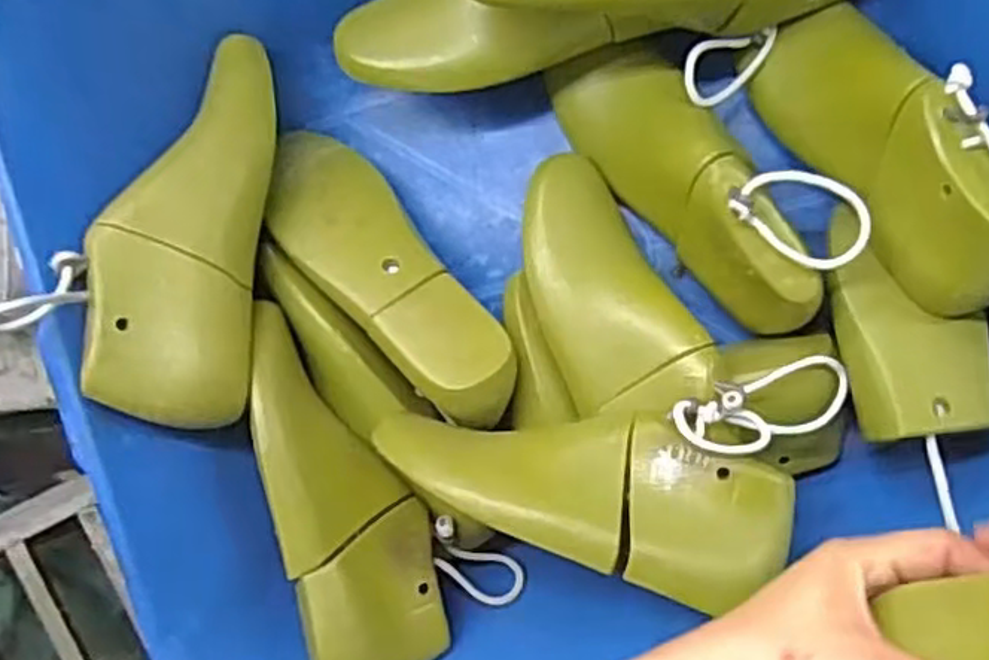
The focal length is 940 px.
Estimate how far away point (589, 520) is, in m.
0.508
